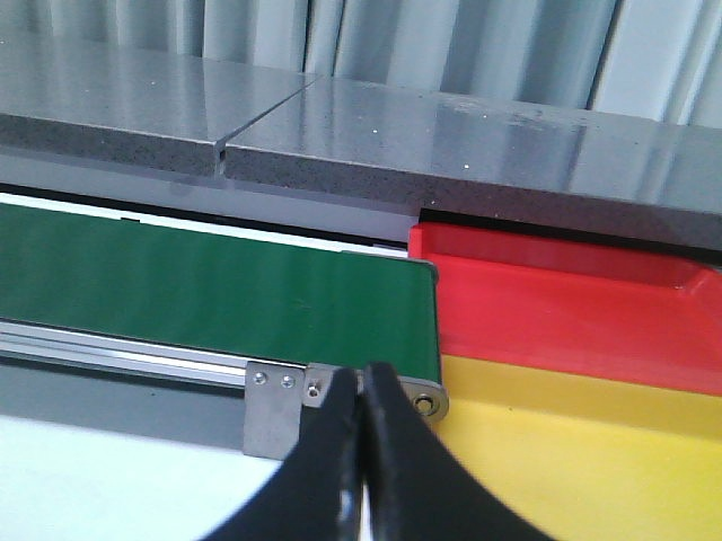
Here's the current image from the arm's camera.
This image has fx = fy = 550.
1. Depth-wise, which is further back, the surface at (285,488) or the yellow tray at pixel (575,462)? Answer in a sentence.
I'd go with the yellow tray at pixel (575,462).
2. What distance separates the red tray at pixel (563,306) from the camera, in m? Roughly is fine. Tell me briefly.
Roughly 0.55 metres from the viewpoint.
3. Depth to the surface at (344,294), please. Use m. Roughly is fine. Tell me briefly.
0.38 metres, roughly.
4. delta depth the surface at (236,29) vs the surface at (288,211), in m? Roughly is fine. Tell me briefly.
Roughly 0.56 metres.
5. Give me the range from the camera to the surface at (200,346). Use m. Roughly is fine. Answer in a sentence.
The camera is 0.31 metres from the surface at (200,346).
